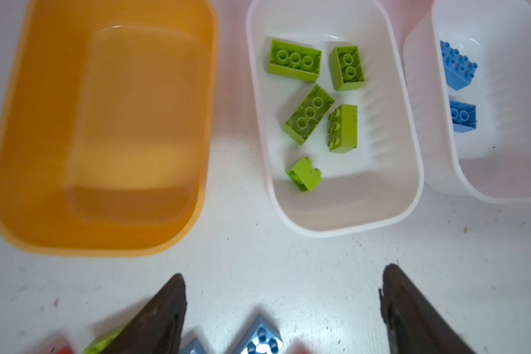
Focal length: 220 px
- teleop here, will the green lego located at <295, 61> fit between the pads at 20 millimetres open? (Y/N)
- N
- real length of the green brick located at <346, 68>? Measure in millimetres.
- About 55 millimetres.
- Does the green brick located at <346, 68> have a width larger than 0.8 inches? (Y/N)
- Y
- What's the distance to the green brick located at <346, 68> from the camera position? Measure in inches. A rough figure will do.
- Somewhere near 11 inches.
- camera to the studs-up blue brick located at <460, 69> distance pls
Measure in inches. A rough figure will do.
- Approximately 12 inches.
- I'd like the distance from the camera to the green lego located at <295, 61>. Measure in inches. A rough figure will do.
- Approximately 11 inches.
